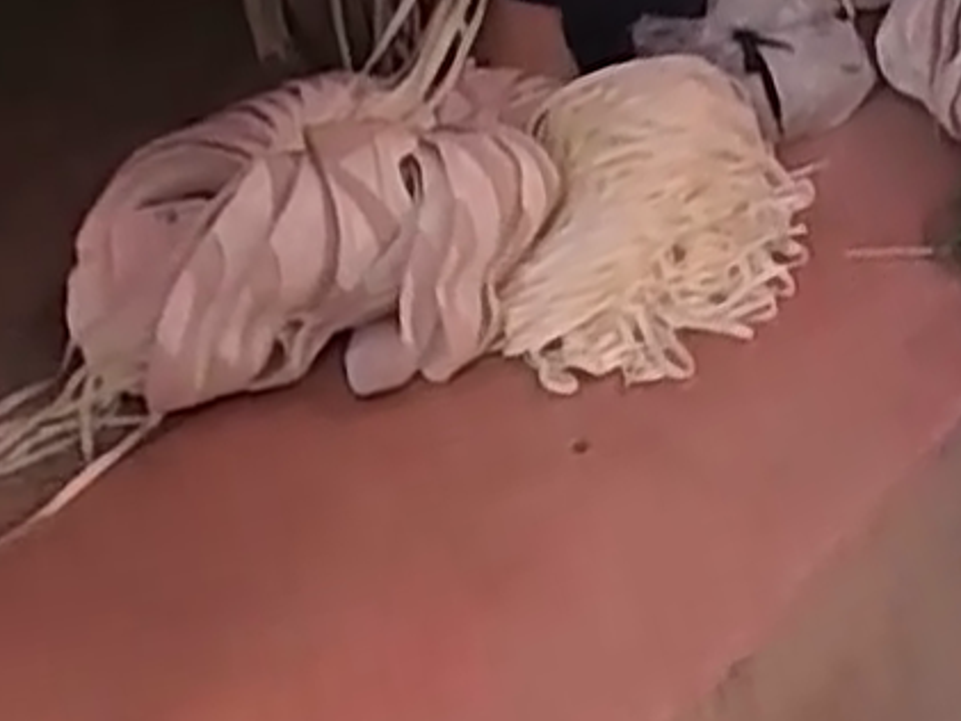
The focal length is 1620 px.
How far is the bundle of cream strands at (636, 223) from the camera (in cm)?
136.6
